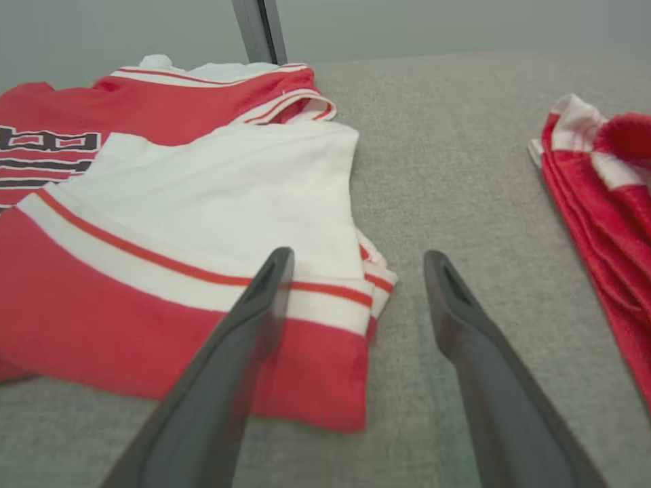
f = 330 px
the red hem seen at (309, 379)–the spot at (486, 253) distance: 79 mm
the red hem seen at (309, 379) z-depth: 96 mm
the spot at (366, 448) → the spot at (324, 454) length: 11 mm
est. distance the spot at (123, 120) to the spot at (357, 45): 435 mm
the spot at (366, 448) vs the spot at (486, 253) nearer: the spot at (366, 448)
Euclidean distance the spot at (481, 223) to the spot at (480, 18): 524 mm
